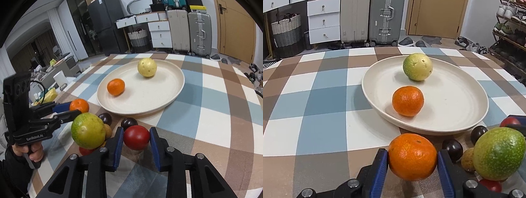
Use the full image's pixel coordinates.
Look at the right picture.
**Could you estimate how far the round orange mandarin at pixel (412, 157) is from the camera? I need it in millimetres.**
102 millimetres.

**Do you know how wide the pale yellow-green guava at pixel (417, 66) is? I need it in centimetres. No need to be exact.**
5 centimetres.

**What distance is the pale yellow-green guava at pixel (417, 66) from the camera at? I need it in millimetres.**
271 millimetres.

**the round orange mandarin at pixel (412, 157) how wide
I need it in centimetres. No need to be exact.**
4 centimetres.

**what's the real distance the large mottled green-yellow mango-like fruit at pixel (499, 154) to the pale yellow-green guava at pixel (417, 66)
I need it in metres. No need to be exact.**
0.20 metres.

